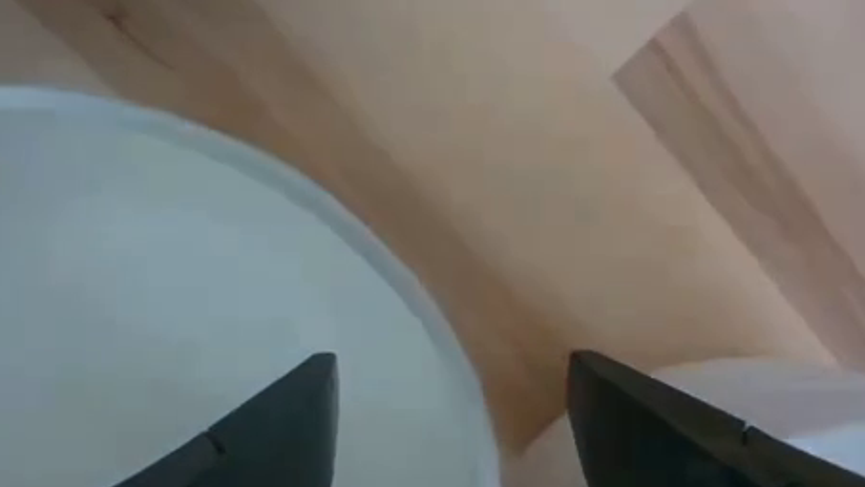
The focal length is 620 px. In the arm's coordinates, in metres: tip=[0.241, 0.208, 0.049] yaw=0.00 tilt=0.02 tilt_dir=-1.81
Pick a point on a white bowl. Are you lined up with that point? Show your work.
White bowl: pixel (67, 340)
Where the gripper would land: (431, 254)
Gap right in the image ≈ -0.097 m
Gap up in the image ≈ -0.022 m
Image right, in the arm's axes = (cos(yaw), sin(yaw)) = (cos(0.00), sin(0.00)) = (1.000, 0.000)
Image up, in the arm's axes = (-sin(yaw), cos(yaw)) = (0.000, 1.000)
Move = gap right * image right + gap up * image up = -0.097 * (1.000, 0.000) + (-0.022) * (0.000, 1.000) = (-0.097, -0.022) m
Goal = tip + move = (0.241, 0.208) + (-0.097, -0.022) = (0.144, 0.186) m
Length of the move = sqrt((-0.097)^2 + (-0.022)^2) = 0.099 m
Lined up (within 0.02 m)? 0.099 >= 0.02, so no
